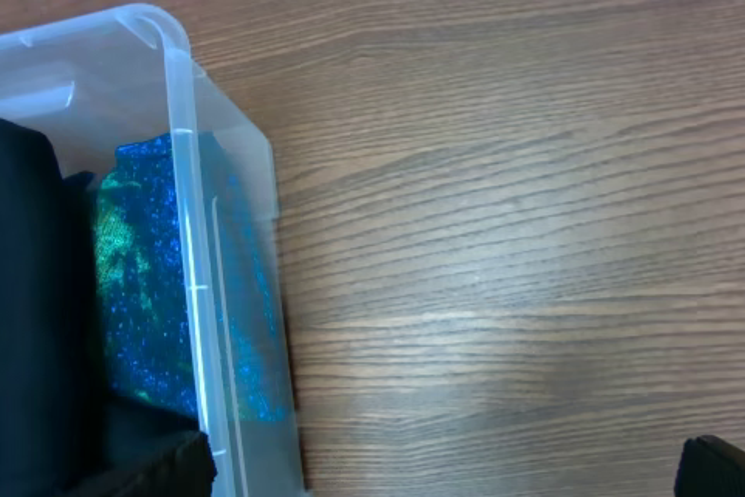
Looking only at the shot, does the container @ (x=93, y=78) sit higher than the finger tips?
yes
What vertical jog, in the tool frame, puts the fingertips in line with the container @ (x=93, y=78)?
2.2 inches up
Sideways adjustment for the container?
8.4 inches to the left
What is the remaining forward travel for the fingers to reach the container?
9.8 inches
